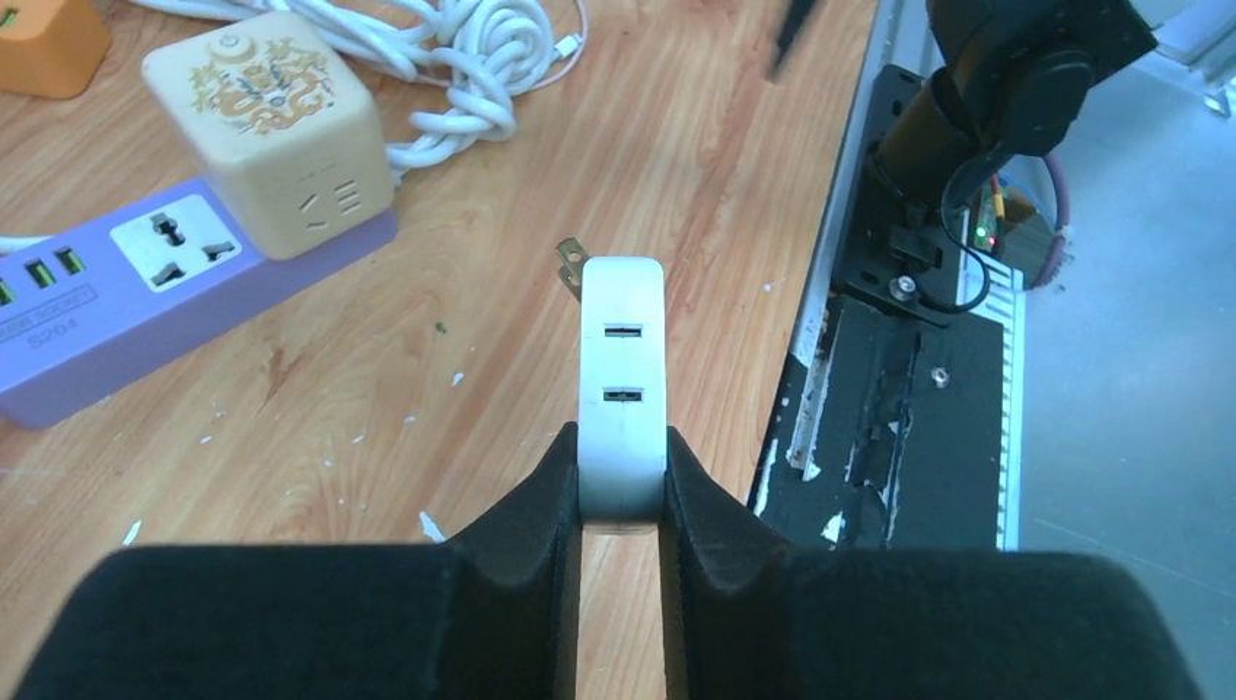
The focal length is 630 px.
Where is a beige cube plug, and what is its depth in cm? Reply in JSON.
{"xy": [264, 98], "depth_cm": 20.1}
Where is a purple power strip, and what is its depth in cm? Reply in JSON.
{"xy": [96, 328], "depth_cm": 21.7}
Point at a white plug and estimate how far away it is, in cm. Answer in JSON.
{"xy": [624, 429], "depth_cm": 11.5}
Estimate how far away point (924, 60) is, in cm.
45.5
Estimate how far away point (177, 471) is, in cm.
23.1
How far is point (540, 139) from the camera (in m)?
0.338
